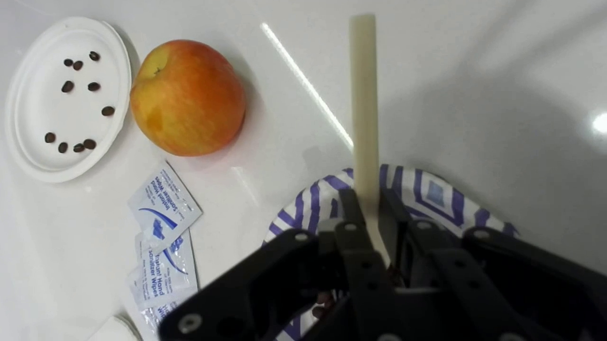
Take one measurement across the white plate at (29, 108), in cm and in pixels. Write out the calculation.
True span: about 15.8 cm
Edge pixels: (49, 182), (86, 18)
Apparent span = sqrt((86 - 49)^2 + (182 - 18)^2) = 168 px
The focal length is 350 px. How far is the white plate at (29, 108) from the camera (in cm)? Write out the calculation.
Distance = focal length * true span / apparent span = 350 * 15.8 / 168 = 32.9 cm
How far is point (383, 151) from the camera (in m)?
0.23
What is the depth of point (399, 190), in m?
0.18
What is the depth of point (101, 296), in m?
0.29
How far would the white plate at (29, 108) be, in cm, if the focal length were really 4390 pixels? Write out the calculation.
Distance = focal length * true span / apparent span = 4390 * 15.8 / 168 = 412.9 cm
